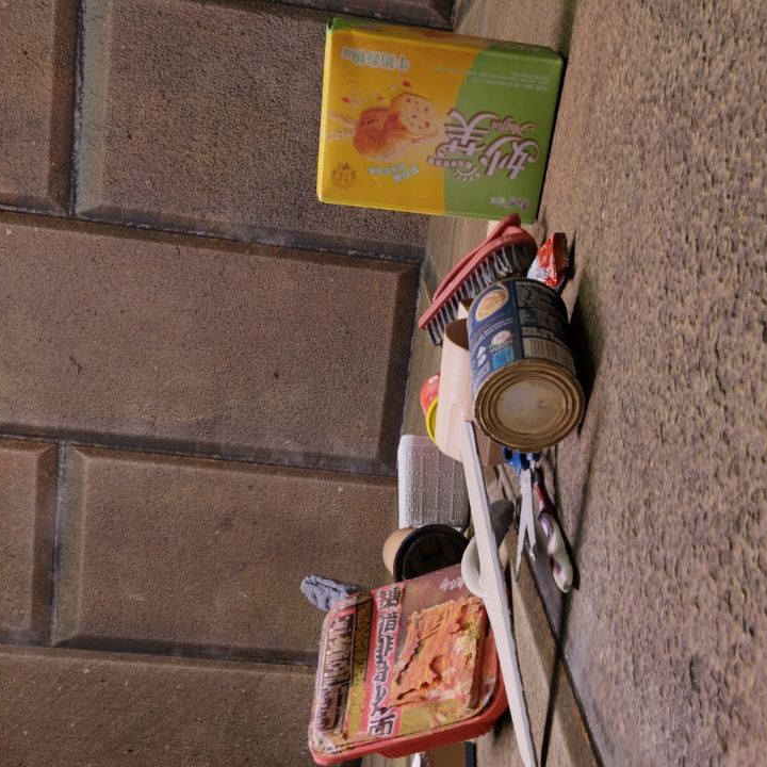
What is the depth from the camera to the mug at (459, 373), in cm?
84.5
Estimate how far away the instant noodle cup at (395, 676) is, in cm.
84.9
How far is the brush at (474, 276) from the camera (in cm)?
91.3
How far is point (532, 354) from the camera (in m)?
0.64
